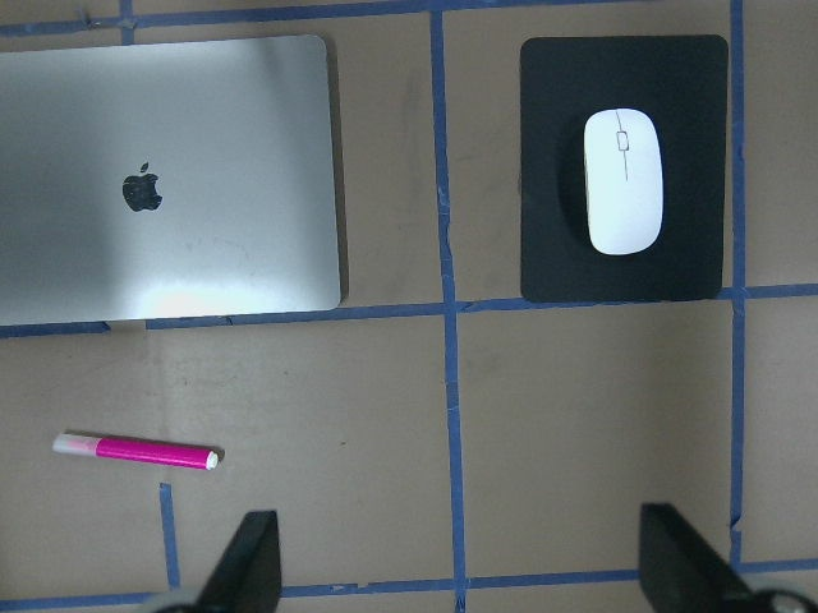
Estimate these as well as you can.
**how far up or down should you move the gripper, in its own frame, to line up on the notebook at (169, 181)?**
12.1 cm up

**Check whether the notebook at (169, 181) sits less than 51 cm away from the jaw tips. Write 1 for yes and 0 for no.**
1

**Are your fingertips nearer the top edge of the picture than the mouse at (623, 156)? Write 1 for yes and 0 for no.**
0

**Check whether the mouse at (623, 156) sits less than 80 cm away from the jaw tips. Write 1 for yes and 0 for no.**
1

